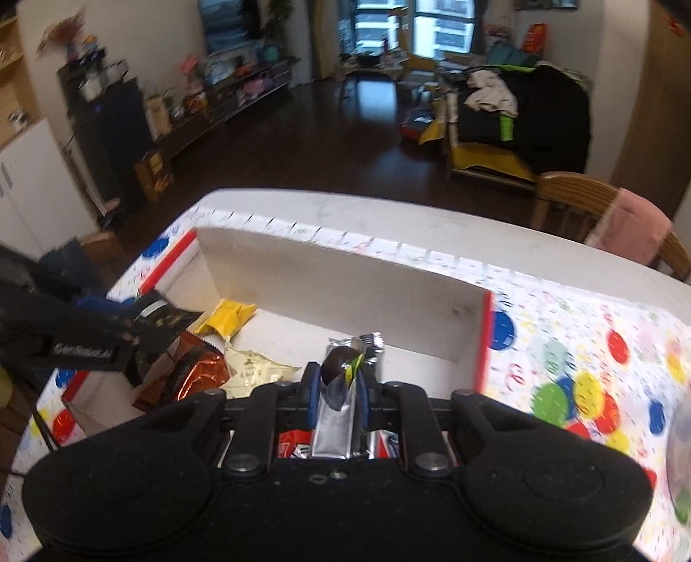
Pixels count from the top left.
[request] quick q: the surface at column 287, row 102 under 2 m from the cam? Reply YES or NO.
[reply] NO.
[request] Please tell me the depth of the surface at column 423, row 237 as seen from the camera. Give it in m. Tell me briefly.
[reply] 0.42 m from the camera.
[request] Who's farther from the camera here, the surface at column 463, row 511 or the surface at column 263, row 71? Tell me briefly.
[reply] The surface at column 263, row 71.
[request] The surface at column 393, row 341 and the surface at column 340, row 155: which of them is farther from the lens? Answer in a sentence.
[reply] That would be the surface at column 340, row 155.
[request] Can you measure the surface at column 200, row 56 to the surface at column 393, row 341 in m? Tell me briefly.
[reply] Best guess: 3.45 m.
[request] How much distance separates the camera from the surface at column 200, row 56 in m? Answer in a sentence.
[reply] The surface at column 200, row 56 sits about 2.32 m away.
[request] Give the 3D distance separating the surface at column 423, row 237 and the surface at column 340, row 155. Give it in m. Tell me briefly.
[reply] Best guess: 1.95 m.
